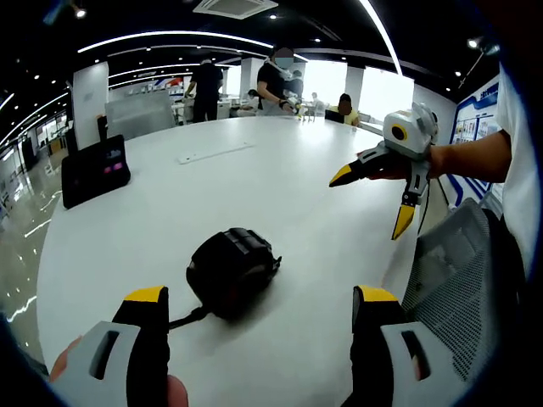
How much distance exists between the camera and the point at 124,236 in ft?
0.788

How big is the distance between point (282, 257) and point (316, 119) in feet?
5.737

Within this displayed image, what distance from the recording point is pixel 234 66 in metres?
5.342

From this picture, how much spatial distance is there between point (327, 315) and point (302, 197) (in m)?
0.253

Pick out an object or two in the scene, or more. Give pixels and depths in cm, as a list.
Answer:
- tape measure (232, 270): 13.2 cm

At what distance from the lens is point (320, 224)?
31.2 centimetres

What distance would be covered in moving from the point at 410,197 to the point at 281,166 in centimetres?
36.6

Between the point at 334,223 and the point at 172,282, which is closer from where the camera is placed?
the point at 172,282

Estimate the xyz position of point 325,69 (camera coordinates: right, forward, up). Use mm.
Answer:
(1945, 4473, 4527)

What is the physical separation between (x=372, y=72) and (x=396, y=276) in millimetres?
6064

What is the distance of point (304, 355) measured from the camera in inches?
5.43

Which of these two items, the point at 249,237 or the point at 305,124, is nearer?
the point at 249,237

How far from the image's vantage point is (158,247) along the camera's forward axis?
238 mm

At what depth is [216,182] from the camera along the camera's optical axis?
1.329 feet

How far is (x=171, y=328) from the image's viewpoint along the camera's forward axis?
141mm

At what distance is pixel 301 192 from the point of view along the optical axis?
1.300 feet

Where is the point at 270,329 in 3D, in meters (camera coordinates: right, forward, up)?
(0.004, 0.164, -0.136)

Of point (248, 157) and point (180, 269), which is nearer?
point (180, 269)
